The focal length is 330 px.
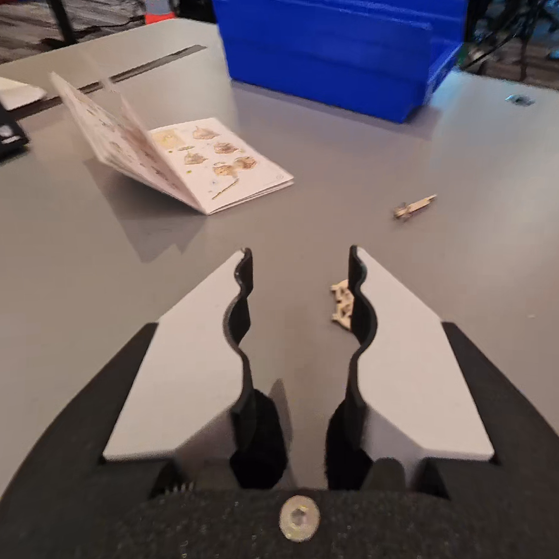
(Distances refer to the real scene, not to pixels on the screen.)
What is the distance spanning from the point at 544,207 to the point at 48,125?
52.3 cm

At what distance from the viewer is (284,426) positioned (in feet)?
0.561

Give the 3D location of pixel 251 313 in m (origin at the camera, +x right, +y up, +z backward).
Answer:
(-0.016, -0.023, -0.220)

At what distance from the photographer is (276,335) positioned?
20.8 centimetres

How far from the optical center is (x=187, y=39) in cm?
63.4

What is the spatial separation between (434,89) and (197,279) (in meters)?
0.388

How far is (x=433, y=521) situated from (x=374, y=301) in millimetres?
61

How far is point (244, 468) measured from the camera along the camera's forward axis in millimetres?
158

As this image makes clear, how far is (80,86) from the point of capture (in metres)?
0.475

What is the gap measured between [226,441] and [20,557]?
0.110ft

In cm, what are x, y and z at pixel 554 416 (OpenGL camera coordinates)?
(15.1, -7.5, -16.8)

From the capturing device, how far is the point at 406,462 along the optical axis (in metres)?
0.062

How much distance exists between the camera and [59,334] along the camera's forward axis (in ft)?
0.696

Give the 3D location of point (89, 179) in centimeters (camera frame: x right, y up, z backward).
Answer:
(-17.1, 9.1, -32.4)

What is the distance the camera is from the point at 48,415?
0.589 ft

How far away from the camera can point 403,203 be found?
298 mm

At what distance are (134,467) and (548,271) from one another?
29.7 cm
